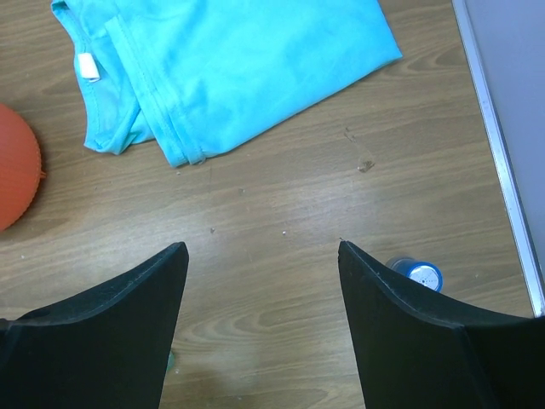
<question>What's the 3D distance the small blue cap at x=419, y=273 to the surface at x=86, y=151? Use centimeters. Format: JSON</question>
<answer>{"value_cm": 34.3}</answer>
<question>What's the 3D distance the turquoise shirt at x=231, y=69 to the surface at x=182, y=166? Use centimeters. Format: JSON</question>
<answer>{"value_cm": 10.9}</answer>
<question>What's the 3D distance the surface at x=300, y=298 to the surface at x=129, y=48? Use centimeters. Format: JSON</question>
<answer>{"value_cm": 29.9}</answer>
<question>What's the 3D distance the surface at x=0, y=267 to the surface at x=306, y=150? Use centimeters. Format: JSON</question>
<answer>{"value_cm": 34.1}</answer>
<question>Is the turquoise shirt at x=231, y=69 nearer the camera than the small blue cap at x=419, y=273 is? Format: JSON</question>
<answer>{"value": false}</answer>
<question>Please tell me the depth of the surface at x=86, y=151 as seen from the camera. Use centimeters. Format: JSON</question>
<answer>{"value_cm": 35.3}</answer>
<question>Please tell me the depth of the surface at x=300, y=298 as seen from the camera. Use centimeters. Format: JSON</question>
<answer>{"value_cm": 31.8}</answer>
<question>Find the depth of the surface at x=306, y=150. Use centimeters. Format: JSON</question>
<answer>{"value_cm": 33.3}</answer>
